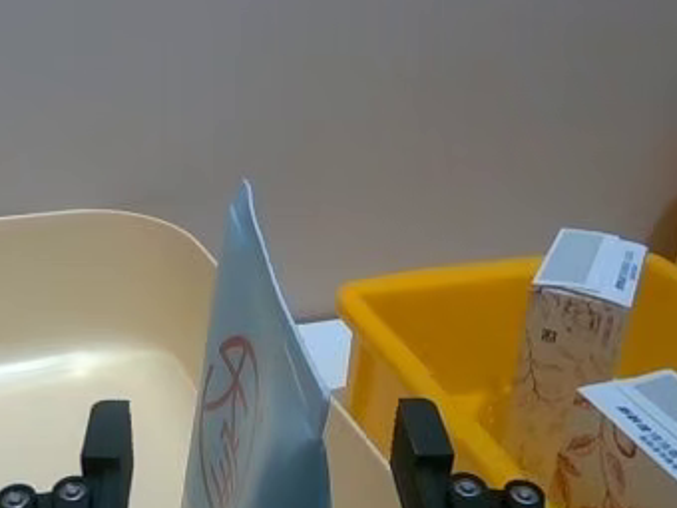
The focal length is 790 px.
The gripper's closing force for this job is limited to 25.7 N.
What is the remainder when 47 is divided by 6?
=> Five
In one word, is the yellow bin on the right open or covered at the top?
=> Open
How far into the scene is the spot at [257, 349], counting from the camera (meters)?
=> 0.158
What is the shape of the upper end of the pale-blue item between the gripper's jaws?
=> A narrow, pointed tip
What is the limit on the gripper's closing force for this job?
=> 25.7 N
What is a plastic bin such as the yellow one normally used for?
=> It is normally used for holding and sorting items.
